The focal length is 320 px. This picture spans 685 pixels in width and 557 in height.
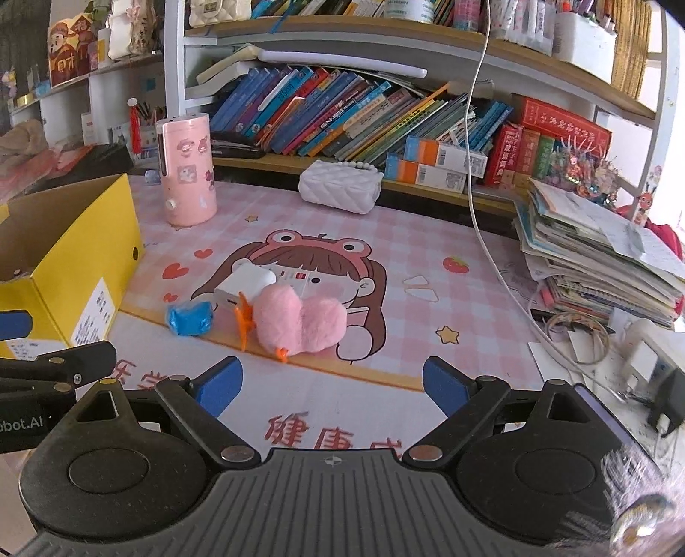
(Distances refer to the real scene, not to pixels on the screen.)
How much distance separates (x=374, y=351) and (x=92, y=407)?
24.1 cm

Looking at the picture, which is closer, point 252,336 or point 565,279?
point 252,336

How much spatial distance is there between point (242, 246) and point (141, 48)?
22.07 inches

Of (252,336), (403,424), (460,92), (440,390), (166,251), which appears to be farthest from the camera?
(460,92)

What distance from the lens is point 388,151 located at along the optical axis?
552 millimetres

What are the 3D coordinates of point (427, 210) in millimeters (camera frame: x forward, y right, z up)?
(541, 171, 133)

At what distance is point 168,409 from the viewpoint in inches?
2.78

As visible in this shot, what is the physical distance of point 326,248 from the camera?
413 mm

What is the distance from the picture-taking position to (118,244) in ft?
0.98

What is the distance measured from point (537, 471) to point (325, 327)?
0.684 feet

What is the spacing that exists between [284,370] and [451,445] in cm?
21.4

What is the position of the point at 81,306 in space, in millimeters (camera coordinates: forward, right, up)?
(216, -218, -19)

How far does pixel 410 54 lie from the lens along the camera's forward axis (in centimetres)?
48.9

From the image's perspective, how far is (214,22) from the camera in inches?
15.97

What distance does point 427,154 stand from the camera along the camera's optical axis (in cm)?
49.1

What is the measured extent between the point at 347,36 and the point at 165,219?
1.550 ft

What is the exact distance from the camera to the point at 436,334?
302mm

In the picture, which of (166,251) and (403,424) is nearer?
(403,424)

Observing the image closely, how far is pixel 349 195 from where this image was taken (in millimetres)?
468

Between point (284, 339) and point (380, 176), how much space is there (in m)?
0.35

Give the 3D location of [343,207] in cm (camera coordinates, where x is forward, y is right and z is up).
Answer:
(48.6, 1.9, 12.0)

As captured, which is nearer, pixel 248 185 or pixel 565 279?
pixel 565 279

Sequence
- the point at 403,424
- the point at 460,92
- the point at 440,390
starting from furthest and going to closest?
the point at 460,92 → the point at 403,424 → the point at 440,390
